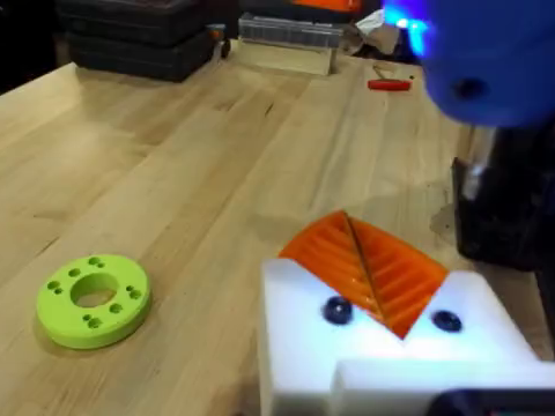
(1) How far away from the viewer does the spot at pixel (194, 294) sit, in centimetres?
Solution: Approx. 36.7 cm.
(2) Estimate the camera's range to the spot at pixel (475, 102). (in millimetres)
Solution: Approx. 94 mm.
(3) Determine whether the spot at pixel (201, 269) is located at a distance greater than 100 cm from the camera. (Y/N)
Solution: N.
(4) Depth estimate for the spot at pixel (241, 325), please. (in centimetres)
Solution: Approx. 34.5 cm.
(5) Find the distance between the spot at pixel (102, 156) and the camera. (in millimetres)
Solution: Approx. 535 mm.
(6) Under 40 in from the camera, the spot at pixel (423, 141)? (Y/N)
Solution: Y.
